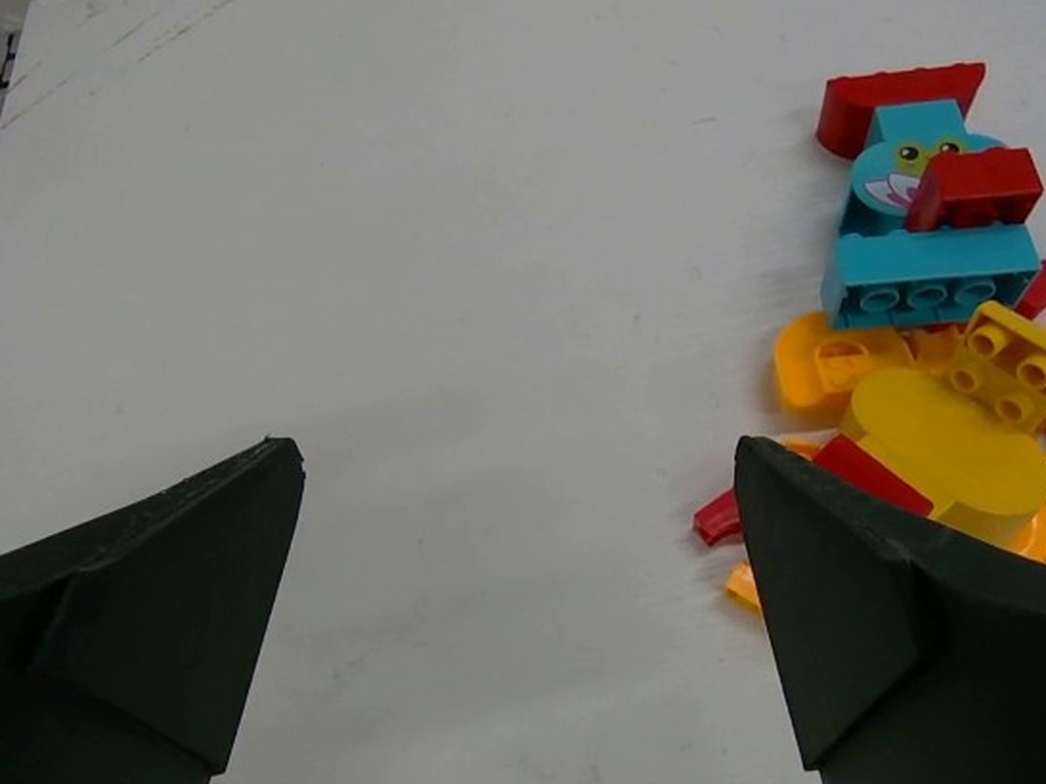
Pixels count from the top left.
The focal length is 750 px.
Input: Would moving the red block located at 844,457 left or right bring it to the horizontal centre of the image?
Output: left
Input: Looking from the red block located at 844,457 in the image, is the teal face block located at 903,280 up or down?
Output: up
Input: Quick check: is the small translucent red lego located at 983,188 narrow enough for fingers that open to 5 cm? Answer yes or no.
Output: yes
